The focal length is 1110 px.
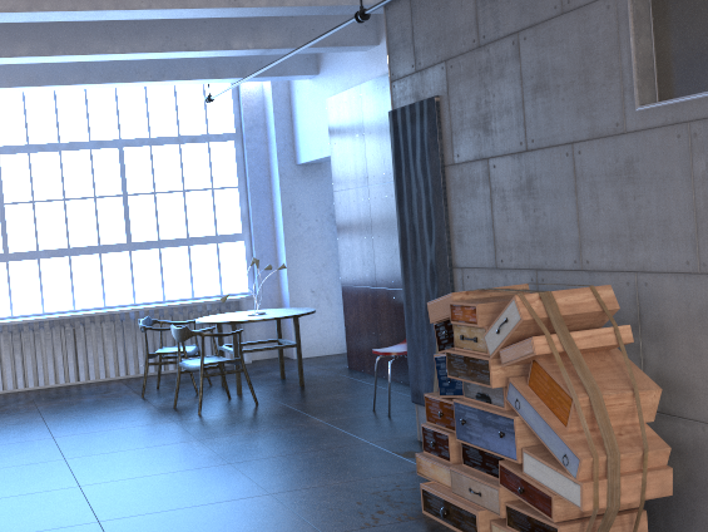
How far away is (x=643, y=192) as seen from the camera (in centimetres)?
550

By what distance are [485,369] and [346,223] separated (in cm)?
717

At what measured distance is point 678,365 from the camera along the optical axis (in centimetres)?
537

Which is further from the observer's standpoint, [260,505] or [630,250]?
[260,505]

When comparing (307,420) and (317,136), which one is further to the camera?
(317,136)

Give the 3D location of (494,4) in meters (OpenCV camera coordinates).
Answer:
(0.85, -1.58, 6.75)

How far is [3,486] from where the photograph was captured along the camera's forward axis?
8.00 metres

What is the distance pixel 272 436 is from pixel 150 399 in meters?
3.00

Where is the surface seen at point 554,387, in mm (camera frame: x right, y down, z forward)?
(917, 554, 5127)

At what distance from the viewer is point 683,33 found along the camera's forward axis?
527 cm

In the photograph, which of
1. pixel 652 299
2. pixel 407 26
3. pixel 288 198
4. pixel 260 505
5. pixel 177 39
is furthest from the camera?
pixel 288 198

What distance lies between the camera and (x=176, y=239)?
46.9ft

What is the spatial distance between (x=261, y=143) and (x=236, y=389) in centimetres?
390

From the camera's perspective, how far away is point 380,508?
21.6 ft

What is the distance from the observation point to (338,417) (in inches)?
385

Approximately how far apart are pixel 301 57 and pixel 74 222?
140 inches

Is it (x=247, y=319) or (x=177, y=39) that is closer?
(x=177, y=39)

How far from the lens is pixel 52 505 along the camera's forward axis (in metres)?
7.30

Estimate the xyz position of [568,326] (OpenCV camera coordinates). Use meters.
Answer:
(1.02, 0.29, 5.36)

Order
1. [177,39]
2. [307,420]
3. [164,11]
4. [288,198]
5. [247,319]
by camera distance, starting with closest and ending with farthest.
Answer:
[164,11], [307,420], [177,39], [247,319], [288,198]

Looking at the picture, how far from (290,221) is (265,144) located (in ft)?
3.65

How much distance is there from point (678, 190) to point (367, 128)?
670cm

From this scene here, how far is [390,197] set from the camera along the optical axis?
11301mm
